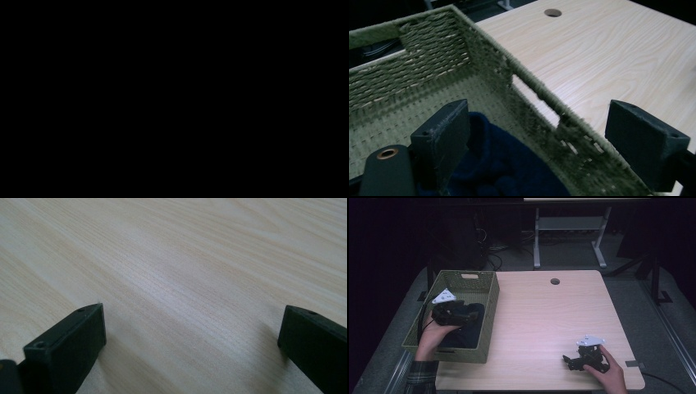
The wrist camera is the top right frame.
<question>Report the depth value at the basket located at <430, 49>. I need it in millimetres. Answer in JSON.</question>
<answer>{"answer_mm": 285}</answer>
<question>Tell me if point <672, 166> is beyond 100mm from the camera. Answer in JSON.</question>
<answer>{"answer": false}</answer>
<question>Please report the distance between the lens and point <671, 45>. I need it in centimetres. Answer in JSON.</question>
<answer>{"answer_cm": 41.6}</answer>
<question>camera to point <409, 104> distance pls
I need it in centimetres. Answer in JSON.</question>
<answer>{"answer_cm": 28.5}</answer>
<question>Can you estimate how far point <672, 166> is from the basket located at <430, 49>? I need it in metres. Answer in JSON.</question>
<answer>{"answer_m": 0.317}</answer>
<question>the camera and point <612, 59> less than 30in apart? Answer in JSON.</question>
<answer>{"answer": true}</answer>
